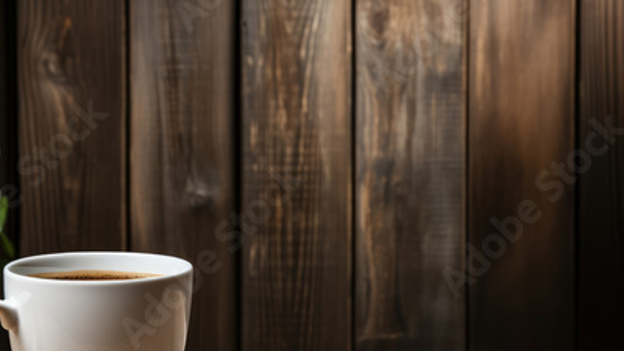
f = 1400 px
camera depth of the white ceramic coffee cup: 26.1 inches
the cup rim depth (from camera): 29.0 inches
the surface at (22,292) range from camera: 26.5 inches
camera-to-surface at (97,342) distance: 26.1 inches
the surface at (49,294) observed depth: 26.1 inches
Euclidean the cup rim near (91,255)–the white ceramic coffee cup near (88,340): 3.3 inches
